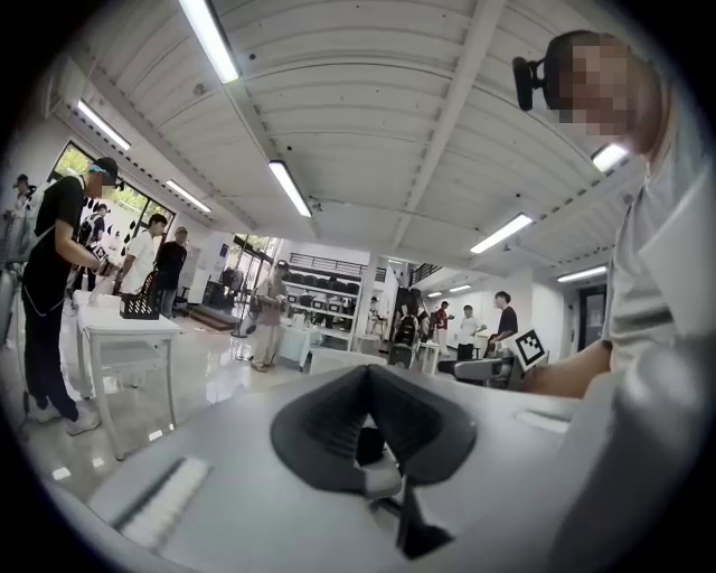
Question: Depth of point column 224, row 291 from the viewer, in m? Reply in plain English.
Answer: 4.34 m from the camera.

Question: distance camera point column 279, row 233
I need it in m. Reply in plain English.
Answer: It's about 4.15 m away.

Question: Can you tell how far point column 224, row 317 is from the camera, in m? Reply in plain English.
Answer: Approximately 3.86 m.

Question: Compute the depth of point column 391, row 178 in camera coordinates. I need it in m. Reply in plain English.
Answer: 2.02 m, roughly.

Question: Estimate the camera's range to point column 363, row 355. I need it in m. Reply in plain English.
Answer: The depth is 0.99 m.

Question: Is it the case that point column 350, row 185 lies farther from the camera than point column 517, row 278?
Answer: nope

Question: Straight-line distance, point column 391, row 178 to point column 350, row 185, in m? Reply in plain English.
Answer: Roughly 0.62 m in a straight line.

